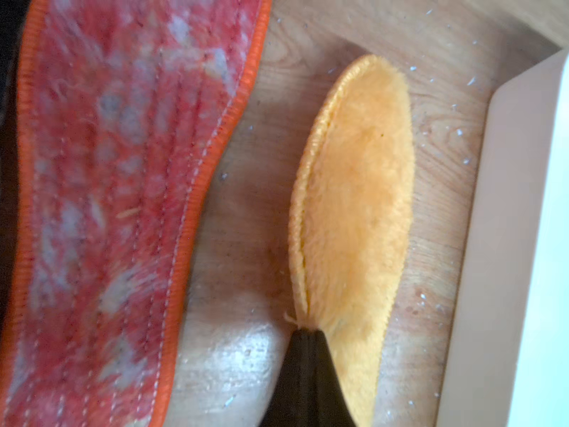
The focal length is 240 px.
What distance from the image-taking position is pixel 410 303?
13.8 centimetres

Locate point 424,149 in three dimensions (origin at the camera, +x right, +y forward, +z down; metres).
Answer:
(0.082, 0.133, -0.035)

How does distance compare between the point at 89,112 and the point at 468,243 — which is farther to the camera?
the point at 468,243

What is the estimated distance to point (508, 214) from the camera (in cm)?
12.0

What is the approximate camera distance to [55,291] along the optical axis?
0.10 m

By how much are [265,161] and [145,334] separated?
0.08m

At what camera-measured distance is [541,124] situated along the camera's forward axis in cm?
10.8

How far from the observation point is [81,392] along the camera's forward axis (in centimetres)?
10.1

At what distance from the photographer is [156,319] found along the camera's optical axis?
104 millimetres

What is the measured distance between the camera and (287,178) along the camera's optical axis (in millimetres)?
116

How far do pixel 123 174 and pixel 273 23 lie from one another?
90mm

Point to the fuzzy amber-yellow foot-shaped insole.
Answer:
(359,207)

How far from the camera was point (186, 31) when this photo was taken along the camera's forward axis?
0.10 meters

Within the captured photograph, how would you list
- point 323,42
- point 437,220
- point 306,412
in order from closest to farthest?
1. point 306,412
2. point 323,42
3. point 437,220

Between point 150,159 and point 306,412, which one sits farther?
point 150,159

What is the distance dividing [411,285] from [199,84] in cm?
14.7

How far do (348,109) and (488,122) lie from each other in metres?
0.11

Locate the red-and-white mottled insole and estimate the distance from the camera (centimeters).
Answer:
(107, 207), 9.8 centimeters

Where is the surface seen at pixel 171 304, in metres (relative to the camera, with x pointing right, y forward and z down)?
(-0.046, 0.105, 0.035)
